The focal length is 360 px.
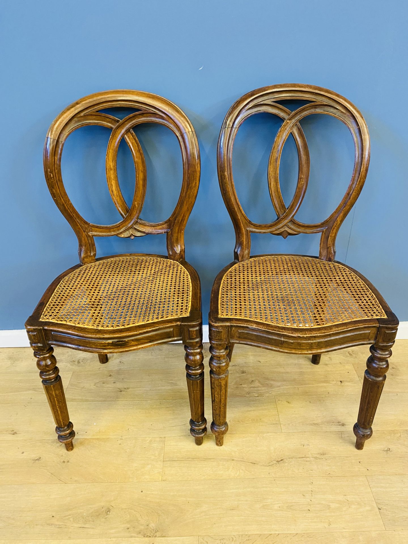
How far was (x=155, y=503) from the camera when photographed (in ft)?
3.56

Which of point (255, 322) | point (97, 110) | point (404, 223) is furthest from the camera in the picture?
point (404, 223)

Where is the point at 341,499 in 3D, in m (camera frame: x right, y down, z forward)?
(0.41, 0.69, 1.08)

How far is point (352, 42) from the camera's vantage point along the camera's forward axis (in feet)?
3.92

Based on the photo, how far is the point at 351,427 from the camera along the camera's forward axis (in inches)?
51.1

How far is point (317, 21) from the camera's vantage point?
1168mm

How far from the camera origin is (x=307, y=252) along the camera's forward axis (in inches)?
60.2

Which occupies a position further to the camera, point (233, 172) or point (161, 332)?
point (233, 172)

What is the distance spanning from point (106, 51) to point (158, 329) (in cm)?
94

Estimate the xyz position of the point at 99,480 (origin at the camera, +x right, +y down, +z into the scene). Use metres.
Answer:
(-0.34, 0.67, 1.15)

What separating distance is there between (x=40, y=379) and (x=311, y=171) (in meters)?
1.42

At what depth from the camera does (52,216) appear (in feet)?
4.77

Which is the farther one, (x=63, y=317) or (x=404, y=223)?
(x=404, y=223)

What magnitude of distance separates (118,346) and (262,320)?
0.42m

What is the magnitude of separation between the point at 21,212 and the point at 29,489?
39.2 inches

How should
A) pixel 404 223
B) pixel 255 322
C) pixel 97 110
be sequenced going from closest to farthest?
pixel 255 322 → pixel 97 110 → pixel 404 223

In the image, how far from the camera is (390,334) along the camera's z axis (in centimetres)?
102

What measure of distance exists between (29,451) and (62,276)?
0.62 meters

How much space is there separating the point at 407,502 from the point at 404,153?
1179 millimetres

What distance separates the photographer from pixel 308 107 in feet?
3.94

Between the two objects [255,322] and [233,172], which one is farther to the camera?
[233,172]

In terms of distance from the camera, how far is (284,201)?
1414 millimetres

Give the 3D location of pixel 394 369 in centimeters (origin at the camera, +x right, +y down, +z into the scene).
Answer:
(82, 42, 154)
